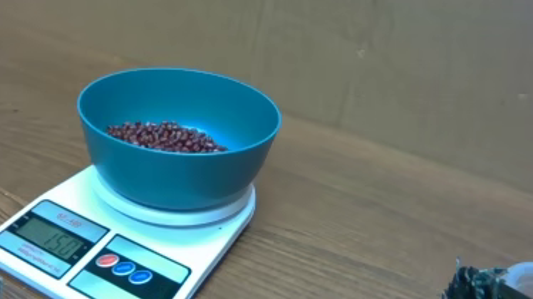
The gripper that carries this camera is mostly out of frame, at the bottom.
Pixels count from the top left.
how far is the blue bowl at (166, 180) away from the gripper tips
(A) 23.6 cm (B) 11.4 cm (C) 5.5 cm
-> A
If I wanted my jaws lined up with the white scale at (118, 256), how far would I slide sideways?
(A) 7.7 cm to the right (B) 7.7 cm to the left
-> B
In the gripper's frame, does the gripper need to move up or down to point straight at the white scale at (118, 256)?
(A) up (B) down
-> B
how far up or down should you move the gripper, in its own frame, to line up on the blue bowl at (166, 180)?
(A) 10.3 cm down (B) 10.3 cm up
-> A
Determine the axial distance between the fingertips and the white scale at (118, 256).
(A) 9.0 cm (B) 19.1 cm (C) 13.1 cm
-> B
